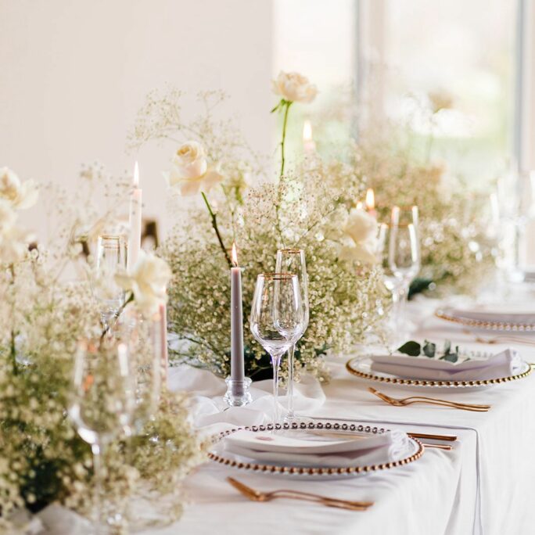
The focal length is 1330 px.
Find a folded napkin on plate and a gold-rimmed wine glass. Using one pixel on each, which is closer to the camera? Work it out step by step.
Folded napkin on plate: pixel (318, 447), depth ≈ 184.5 cm
Gold-rimmed wine glass: pixel (300, 271), depth ≈ 212.6 cm
Depths: 184.5 < 212.6
Answer: folded napkin on plate
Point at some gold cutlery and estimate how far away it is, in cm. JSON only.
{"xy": [409, 434], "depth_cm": 205.4}
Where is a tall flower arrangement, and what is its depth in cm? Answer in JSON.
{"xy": [260, 235], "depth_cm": 245.3}
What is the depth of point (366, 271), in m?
2.488
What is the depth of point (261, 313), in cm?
203.0
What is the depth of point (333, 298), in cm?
247.3
